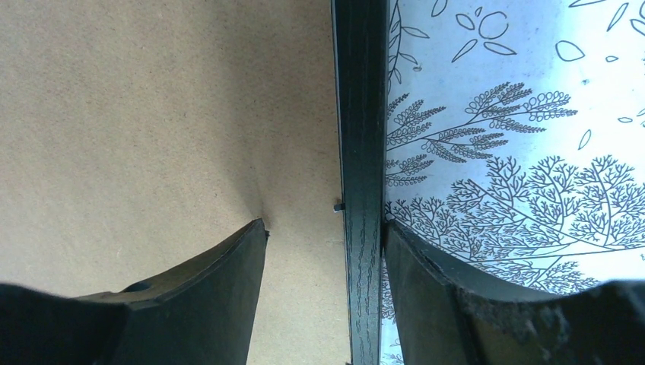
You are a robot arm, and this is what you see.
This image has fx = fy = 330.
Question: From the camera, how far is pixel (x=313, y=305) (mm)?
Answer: 183 mm

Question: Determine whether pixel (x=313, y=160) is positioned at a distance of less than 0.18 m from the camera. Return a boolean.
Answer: true

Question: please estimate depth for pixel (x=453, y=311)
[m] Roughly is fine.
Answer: 0.07 m

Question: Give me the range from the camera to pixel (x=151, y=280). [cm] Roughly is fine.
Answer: 8 cm

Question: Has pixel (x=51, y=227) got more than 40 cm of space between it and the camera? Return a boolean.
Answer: false

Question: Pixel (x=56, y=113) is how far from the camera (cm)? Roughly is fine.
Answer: 15 cm

